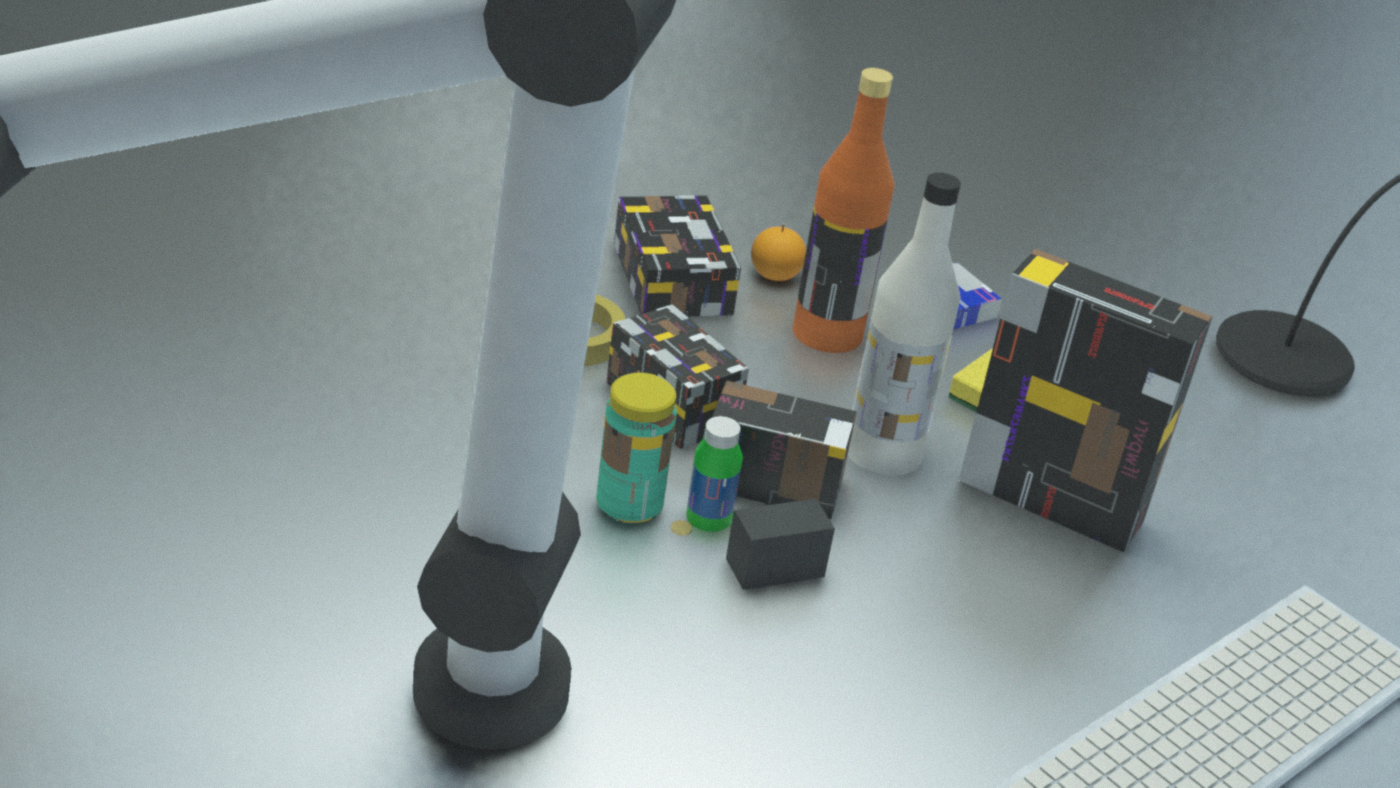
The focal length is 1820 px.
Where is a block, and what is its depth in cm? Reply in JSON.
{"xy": [779, 543], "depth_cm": 156.7}
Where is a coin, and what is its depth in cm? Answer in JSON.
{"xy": [681, 527], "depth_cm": 164.2}
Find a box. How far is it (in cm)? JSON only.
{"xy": [678, 363], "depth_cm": 172.9}
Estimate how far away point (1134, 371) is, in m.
1.598
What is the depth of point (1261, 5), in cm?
285.0
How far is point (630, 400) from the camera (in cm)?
157.3
